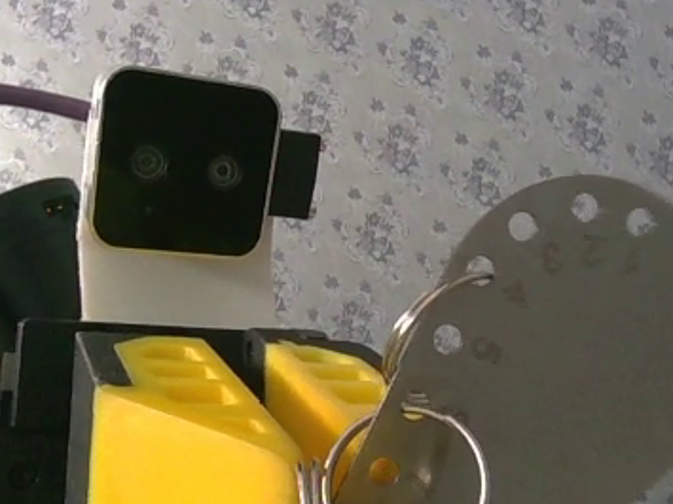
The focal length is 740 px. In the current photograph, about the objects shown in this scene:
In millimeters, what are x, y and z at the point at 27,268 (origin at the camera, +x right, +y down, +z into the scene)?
(-100, 5, 235)

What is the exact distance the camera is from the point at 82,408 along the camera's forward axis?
123 millimetres

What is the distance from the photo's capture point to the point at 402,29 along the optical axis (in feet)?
2.368

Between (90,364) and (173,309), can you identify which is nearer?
(90,364)

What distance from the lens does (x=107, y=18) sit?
2.287 ft

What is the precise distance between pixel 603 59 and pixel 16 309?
65.5 cm

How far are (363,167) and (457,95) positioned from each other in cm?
11.6

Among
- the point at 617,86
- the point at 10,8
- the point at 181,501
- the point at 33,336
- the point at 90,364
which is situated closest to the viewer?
the point at 181,501

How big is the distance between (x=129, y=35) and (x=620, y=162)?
488mm

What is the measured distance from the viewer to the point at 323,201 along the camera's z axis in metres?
0.708

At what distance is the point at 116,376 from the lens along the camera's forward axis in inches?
4.70

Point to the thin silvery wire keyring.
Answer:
(416, 476)

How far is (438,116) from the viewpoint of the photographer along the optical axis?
2.367 feet

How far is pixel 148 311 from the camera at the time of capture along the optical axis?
179mm

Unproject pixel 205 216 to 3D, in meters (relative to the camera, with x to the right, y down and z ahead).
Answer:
(-0.032, -0.009, 0.182)

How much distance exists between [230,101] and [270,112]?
0.010 m

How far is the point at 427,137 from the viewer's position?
720 mm

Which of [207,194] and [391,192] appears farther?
[391,192]
